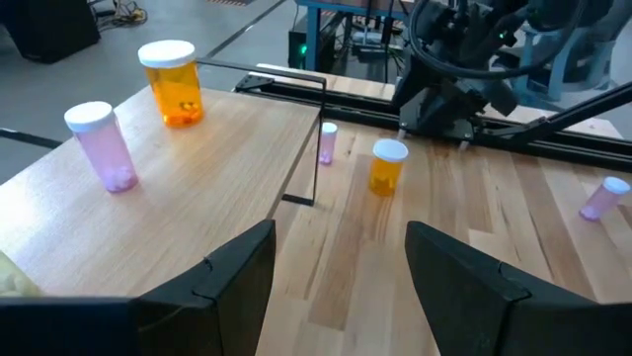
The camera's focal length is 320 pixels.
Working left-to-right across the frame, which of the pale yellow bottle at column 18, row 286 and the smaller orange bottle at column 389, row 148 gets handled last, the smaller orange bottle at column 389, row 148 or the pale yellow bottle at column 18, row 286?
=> The smaller orange bottle.
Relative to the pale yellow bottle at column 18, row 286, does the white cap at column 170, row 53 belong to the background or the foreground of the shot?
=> The background.
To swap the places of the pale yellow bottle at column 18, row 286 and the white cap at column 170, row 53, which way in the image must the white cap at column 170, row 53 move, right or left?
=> Left.
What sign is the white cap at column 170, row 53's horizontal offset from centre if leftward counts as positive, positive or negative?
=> Positive.
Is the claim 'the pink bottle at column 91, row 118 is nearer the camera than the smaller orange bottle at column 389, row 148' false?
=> No.
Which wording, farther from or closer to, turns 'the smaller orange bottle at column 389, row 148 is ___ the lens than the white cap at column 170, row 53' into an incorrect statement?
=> Closer to.
